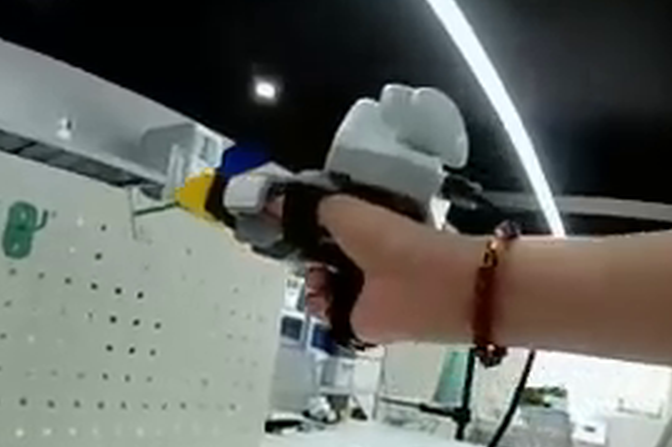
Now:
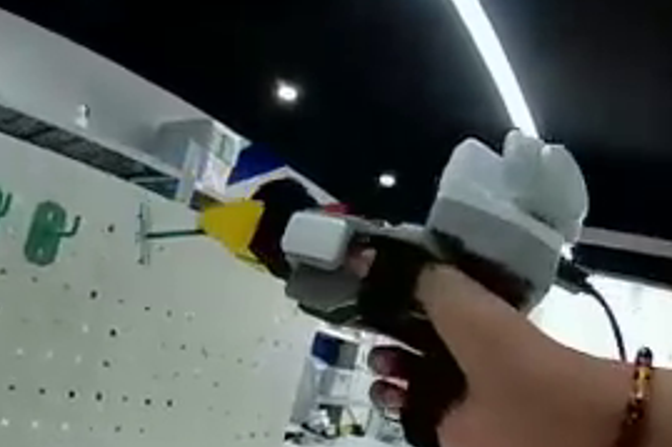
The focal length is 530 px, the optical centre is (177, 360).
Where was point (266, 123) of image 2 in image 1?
[247, 122]
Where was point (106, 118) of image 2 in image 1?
[88, 129]
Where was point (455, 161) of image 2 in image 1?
[349, 116]
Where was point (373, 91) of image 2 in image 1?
[349, 80]
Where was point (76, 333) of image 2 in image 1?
[55, 317]
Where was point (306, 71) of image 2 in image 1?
[280, 66]
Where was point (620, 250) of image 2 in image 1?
[609, 217]
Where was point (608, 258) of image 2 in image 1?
[598, 225]
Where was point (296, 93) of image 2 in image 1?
[273, 89]
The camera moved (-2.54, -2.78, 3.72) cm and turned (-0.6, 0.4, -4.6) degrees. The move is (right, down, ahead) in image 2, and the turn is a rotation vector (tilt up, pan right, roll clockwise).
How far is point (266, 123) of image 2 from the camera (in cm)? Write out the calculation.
Match in image 1: (247, 122)
Lens distortion: too large to triangulate
Depth by eye: about 399.6 cm
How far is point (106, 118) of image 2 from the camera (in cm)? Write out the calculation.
Match in image 1: (88, 129)
Lens distortion: too large to triangulate
Depth by eye: about 304.7 cm
